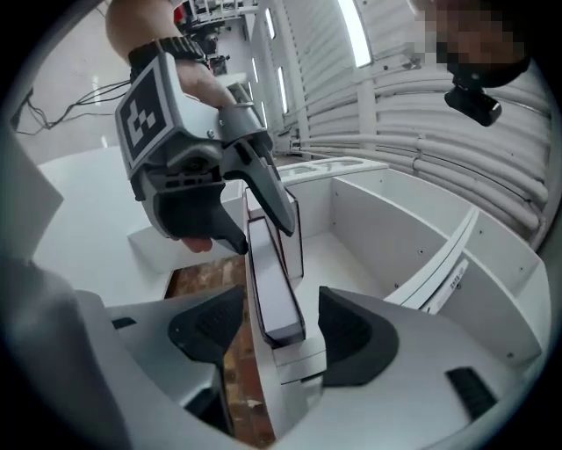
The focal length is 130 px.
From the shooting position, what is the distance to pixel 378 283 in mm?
322

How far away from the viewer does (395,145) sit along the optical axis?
847 millimetres

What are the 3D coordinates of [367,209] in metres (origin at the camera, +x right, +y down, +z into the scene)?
(0.235, -0.039, 0.324)

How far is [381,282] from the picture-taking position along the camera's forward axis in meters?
0.312

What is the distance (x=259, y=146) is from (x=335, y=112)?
8.686 ft

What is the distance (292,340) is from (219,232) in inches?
4.95

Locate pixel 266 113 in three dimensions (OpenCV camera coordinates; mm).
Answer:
(-524, -3922, 3921)

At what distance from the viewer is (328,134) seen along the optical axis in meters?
2.173

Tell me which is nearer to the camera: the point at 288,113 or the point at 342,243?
the point at 342,243

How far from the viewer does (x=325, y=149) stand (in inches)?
73.51

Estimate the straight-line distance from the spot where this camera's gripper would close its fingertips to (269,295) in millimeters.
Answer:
11

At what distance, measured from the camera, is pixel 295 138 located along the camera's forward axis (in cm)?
333.0

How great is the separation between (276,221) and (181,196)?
0.351 feet

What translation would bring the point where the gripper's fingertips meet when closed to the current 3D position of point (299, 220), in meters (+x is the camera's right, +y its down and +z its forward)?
(0.046, -0.061, 0.182)

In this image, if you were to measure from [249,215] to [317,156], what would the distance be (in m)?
2.365

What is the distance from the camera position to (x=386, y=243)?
0.919 feet

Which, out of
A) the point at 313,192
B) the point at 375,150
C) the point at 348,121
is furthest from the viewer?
the point at 348,121

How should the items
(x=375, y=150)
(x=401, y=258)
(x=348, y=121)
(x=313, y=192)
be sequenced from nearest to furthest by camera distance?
(x=401, y=258), (x=313, y=192), (x=375, y=150), (x=348, y=121)

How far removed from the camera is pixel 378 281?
0.322m

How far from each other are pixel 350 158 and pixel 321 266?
2.035 ft

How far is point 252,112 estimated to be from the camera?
0.358 feet

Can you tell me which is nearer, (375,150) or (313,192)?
(313,192)

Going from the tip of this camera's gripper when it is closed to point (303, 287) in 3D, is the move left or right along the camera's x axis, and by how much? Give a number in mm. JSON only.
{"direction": "right", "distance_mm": 73}

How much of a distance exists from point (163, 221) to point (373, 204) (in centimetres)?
40.1

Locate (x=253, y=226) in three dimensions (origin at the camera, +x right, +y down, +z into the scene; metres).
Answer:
(-0.040, 0.003, 0.187)

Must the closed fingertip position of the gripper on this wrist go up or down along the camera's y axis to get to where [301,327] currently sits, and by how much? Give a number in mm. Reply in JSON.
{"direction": "down", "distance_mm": 21}

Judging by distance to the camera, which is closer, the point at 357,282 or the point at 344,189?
the point at 357,282
